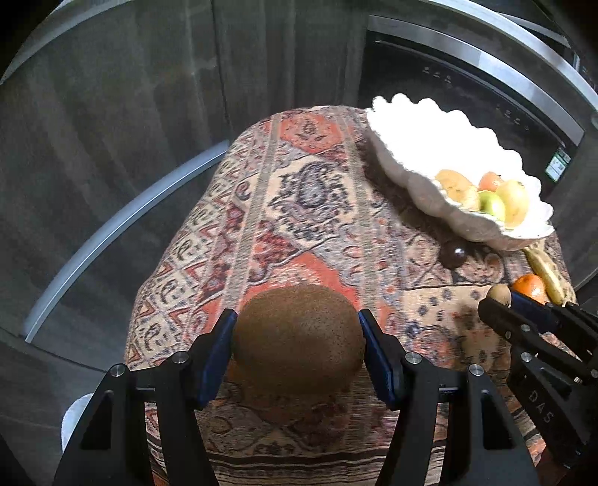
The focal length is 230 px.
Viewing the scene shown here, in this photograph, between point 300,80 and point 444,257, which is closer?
point 444,257

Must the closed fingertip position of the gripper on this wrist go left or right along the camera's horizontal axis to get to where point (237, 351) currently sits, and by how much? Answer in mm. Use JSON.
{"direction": "left", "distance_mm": 25}

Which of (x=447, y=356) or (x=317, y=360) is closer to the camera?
(x=317, y=360)

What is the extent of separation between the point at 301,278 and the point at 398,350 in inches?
4.18

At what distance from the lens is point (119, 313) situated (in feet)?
1.25

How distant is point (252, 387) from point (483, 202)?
0.27 meters

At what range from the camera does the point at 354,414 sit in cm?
12.1

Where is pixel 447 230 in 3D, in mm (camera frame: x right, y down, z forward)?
(165, -25, 210)

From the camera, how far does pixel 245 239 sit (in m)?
0.20

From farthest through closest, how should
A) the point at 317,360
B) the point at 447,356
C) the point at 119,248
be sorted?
the point at 119,248
the point at 447,356
the point at 317,360

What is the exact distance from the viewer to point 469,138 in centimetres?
26.9

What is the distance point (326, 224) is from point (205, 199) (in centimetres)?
13.4

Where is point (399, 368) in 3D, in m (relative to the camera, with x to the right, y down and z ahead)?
(0.037, 0.041, 0.068)

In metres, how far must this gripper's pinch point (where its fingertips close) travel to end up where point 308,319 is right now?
0.04

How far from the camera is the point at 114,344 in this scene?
391 mm

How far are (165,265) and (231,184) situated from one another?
11.3 centimetres

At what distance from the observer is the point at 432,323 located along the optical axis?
0.16 metres

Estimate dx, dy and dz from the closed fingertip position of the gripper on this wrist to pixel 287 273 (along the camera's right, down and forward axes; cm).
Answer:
(-0.7, -2.0, 4.9)

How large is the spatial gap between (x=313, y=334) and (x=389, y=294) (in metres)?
0.11

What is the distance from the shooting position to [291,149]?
27.6 cm

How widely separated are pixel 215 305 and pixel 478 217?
21.8cm

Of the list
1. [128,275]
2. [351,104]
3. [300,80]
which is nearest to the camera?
[128,275]

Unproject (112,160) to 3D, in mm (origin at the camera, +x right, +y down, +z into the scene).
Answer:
(-264, -135, 231)

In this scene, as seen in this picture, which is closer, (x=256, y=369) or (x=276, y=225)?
(x=256, y=369)

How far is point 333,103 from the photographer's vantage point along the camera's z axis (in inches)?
21.34

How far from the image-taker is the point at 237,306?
6.40 inches

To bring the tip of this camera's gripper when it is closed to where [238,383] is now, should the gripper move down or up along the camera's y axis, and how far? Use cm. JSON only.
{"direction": "down", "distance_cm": 5.0}
